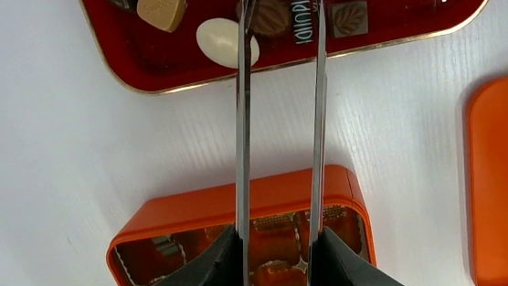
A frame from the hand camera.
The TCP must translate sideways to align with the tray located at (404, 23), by 0.078 m right.
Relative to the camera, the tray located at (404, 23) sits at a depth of 0.222 m.
